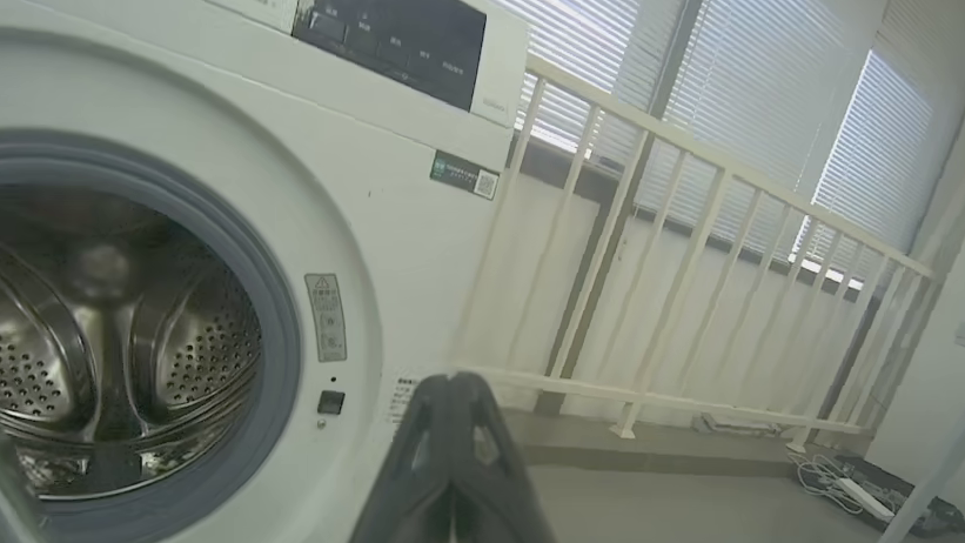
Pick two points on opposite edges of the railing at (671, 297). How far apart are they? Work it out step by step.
Actual size: about 91.6 cm
Edge pixels: (610, 417), (739, 165)
Size in the image = sqrt((739 - 610)^2 + (417 - 165)^2) = 283 px
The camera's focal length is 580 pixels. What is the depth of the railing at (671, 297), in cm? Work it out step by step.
Depth = focal length * actual size / size in the image = 580 * 91.6 / 283 = 187.7 cm
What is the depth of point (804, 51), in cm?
183.1
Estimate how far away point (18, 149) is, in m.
0.339
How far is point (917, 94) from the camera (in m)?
2.158
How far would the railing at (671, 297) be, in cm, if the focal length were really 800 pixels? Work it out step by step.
Depth = focal length * actual size / size in the image = 800 * 91.6 / 283 = 258.9 cm
